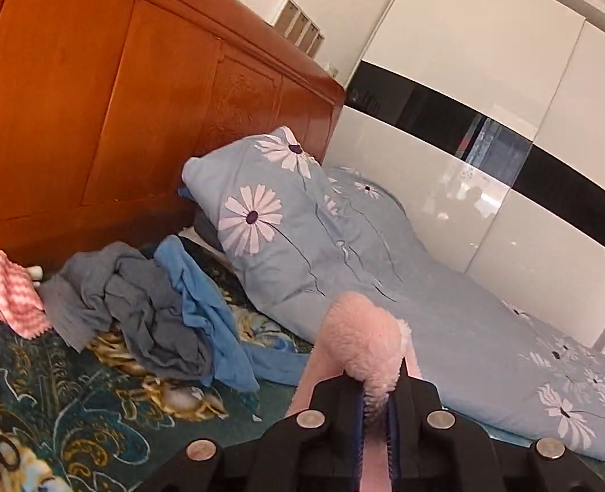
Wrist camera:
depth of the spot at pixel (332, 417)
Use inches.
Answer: The camera is 3.2 in from the spot at pixel (332, 417).
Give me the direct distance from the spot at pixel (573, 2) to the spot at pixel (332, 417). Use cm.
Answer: Roughly 256.0 cm in a straight line.
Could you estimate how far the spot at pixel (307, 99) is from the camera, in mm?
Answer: Looks like 1291 mm.
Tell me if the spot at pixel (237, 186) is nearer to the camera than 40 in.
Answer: Yes.
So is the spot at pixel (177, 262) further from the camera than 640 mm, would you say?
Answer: No.
